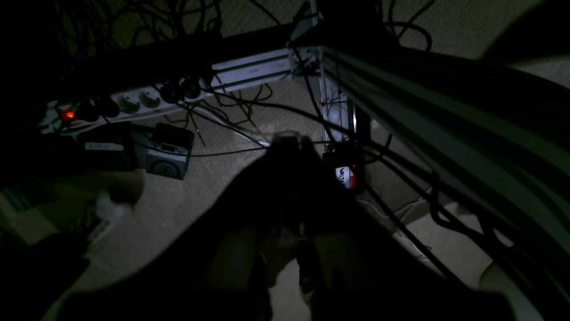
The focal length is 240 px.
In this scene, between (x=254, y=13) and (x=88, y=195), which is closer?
(x=254, y=13)

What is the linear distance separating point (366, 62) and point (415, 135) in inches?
4.67

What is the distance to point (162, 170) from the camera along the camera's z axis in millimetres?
631

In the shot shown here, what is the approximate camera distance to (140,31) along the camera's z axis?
48.3cm

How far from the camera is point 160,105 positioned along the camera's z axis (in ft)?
1.598

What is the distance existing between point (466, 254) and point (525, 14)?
86.7cm

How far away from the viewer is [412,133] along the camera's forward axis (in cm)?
19.7

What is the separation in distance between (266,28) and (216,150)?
330mm

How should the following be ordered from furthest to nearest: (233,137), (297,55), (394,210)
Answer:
(394,210)
(233,137)
(297,55)

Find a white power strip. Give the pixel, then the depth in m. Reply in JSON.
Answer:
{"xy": [134, 100], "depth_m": 0.473}

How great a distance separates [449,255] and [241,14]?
114.1cm

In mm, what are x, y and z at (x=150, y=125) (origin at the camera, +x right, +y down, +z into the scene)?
(-348, -93, 604)

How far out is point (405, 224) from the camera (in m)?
0.895

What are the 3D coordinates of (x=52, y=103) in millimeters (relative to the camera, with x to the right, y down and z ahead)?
(-450, -113, 451)

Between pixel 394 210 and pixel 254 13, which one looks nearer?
pixel 254 13

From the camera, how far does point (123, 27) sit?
47.6cm

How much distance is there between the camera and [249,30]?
0.507 metres

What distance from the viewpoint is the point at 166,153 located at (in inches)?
23.93
